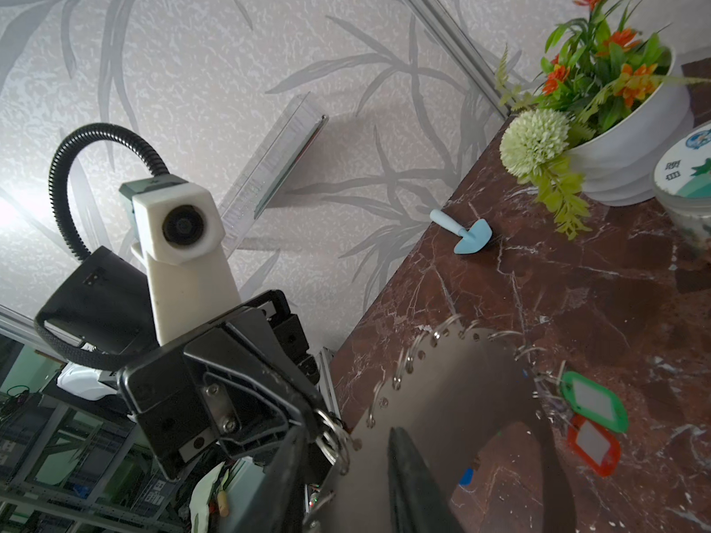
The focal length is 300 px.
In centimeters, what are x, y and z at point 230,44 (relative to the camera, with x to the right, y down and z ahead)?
(-25.1, -41.5, 59.1)

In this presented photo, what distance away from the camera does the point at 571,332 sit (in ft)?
1.114

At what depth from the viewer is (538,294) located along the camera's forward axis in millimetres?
396

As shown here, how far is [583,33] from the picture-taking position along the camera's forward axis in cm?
30.5

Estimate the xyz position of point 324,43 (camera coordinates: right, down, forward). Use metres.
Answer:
(-0.068, -0.439, 0.632)

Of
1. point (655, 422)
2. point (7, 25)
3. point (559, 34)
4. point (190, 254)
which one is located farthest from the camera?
point (7, 25)

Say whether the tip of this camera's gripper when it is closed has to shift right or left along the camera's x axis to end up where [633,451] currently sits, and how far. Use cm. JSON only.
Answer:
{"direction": "right", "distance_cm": 23.1}

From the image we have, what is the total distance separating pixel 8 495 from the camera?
5.899ft

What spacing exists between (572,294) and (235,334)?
37.7cm

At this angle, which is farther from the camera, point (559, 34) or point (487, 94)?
point (487, 94)

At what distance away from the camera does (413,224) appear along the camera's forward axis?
31.05 inches

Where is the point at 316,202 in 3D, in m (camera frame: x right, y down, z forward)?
(-0.095, -0.143, 0.714)

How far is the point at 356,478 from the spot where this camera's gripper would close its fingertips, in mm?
20

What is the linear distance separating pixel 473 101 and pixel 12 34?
0.918 meters

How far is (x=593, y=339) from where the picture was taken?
0.320 meters

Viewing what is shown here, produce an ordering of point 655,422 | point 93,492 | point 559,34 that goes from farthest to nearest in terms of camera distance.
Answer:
point 93,492 > point 559,34 > point 655,422

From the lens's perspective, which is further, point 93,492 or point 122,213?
point 93,492

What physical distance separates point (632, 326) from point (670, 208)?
4.22 inches

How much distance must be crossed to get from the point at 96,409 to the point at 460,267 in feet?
1.899

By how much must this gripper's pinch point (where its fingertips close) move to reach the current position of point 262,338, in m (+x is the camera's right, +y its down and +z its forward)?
(-0.044, -0.016, 0.060)

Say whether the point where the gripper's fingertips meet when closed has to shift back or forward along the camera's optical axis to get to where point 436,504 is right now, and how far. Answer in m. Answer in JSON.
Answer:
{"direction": "back", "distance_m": 0.031}

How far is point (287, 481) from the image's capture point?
0.225 feet

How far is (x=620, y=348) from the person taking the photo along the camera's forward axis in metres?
0.298

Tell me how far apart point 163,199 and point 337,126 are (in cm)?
60.9

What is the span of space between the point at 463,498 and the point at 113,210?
2.551 ft

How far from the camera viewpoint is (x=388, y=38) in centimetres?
65.9

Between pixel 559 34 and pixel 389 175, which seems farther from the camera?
pixel 389 175
